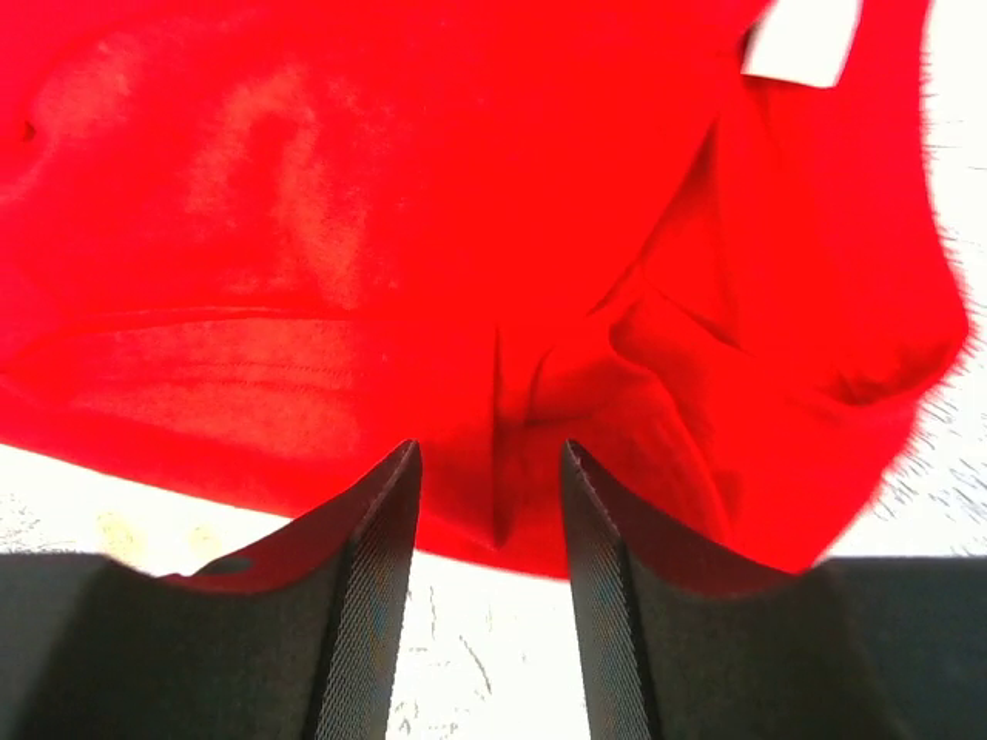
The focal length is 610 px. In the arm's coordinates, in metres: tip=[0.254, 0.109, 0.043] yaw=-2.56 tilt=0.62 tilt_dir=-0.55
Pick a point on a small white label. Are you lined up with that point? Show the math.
Small white label: pixel (804, 37)
Where the gripper would land if it went straight down: (503, 433)
Offset right in the picture ≈ 0.060 m
Offset up in the picture ≈ 0.091 m
Picture right, in the arm's axes = (cos(yaw), sin(yaw)) = (cos(-2.56), sin(-2.56)) = (-0.836, -0.549)
Picture up, in the arm's axes = (-sin(yaw), cos(yaw)) = (0.549, -0.836)
Move = offset right × picture right + offset up × picture up = 0.060 × (-0.836, -0.549) + 0.091 × (0.549, -0.836) = (0.000, -0.109) m
New position = tip + move = (0.254, 0.109) + (0.000, -0.109) = (0.254, 0.000) m
Length of the move = √(0.000² + (-0.109)²) = 0.109 m
Lined up (within 0.02 m)? 0.109 ≥ 0.02, so no
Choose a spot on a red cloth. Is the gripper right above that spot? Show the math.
Red cloth: pixel (310, 235)
Where the gripper would land if it went straight down: (503, 433)
Offset right in the picture ≈ -0.053 m
Offset up in the picture ≈ 0.050 m
Picture right, in the arm's axes = (cos(yaw), sin(yaw)) = (cos(-2.56), sin(-2.56)) = (-0.836, -0.549)
Picture up, in the arm's axes = (-sin(yaw), cos(yaw)) = (0.549, -0.836)
Move = offset right × picture right + offset up × picture up = -0.053 × (-0.836, -0.549) + 0.050 × (0.549, -0.836) = (0.072, -0.013) m
New position = tip + move = (0.254, 0.109) + (0.072, -0.013) = (0.326, 0.096) m
Length of the move = √(0.072² + (-0.013)²) = 0.073 m
Lined up (within 0.02 m)? 0.073 ≥ 0.02, so no
